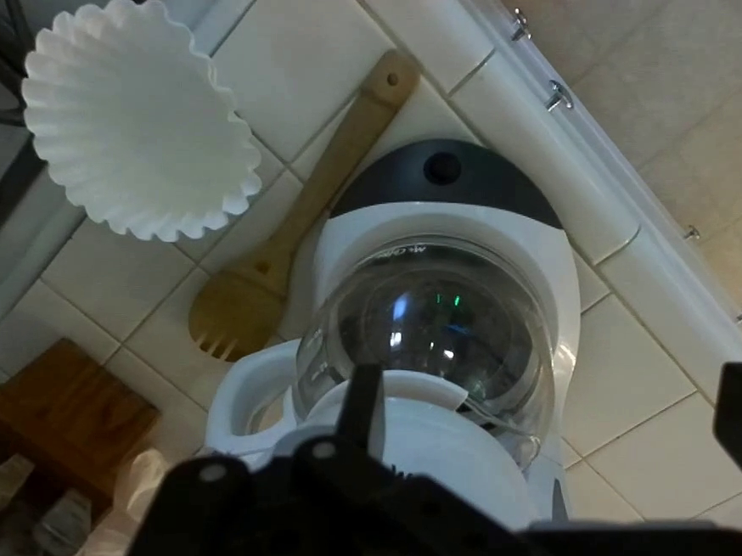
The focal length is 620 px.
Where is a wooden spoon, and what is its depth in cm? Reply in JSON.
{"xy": [302, 211], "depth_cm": 44.6}
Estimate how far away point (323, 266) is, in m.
0.423
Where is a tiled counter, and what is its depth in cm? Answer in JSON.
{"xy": [638, 373], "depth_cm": 48.7}
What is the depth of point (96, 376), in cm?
51.7
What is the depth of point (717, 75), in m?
1.267
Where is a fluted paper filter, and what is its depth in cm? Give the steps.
Pixel: (140, 126)
Opposite edges: (50, 173), (216, 76)
Span in pixels = √((216 - 50)² + (173 - 76)²) = 192 px
Physical span ≈ 11.1 cm
Distance = focal length × physical span / span in pixels = 620 × 11.1 / 192 = 35.8 cm
